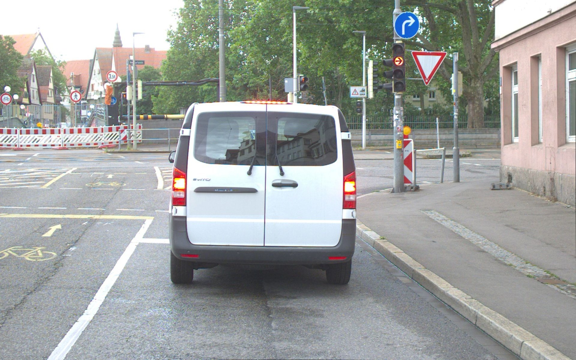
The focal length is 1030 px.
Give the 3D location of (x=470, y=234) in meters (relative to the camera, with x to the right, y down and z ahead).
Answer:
(2.74, 0.86, 15.26)

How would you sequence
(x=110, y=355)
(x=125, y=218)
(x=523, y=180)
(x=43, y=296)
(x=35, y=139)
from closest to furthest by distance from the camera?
(x=110, y=355), (x=43, y=296), (x=125, y=218), (x=523, y=180), (x=35, y=139)

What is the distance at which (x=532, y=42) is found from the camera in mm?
22153

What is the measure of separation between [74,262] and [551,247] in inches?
246

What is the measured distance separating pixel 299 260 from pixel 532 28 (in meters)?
13.9

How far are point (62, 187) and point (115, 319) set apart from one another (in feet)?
51.0

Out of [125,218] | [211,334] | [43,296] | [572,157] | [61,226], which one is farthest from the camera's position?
[572,157]

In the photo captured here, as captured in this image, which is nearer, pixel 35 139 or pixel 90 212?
pixel 90 212

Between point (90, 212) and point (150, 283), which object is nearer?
point (150, 283)

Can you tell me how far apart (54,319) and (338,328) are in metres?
2.42

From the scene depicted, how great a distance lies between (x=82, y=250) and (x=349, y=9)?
3554cm

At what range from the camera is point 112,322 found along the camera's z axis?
870cm

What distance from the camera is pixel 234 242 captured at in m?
9.70

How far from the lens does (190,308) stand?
948 centimetres

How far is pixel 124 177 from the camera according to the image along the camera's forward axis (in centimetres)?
2741

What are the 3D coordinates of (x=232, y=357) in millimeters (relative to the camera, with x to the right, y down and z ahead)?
(-387, 1286, 7344)

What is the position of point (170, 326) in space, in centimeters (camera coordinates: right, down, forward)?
(-96, 125, 856)

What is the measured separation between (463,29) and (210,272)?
170 ft

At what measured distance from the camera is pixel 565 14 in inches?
738

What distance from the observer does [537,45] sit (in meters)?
21.5

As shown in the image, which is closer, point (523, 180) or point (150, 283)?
point (150, 283)

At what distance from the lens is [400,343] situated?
799 centimetres

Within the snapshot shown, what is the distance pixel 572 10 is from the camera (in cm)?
1827
